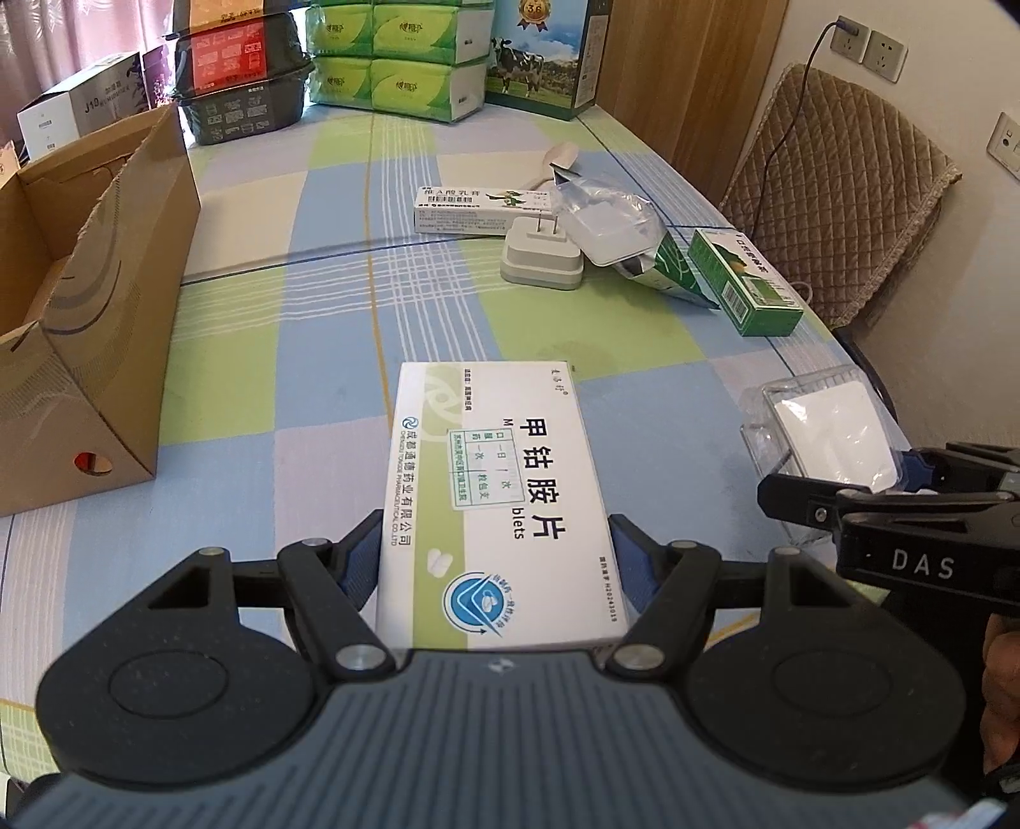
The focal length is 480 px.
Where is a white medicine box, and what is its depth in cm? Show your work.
Pixel: (498, 498)
Edge pixels: (385, 507), (603, 504)
Apparent span = √((603 - 385)² + (507 - 504)²) = 218 px
Real span ≈ 6.6 cm
Depth = focal length · real span / apparent span = 480 · 6.6 / 218 = 14.5 cm
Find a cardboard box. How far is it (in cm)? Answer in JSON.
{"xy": [96, 307], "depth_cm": 17.4}
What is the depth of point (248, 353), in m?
0.288
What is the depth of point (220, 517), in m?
0.217
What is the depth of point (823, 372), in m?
0.188
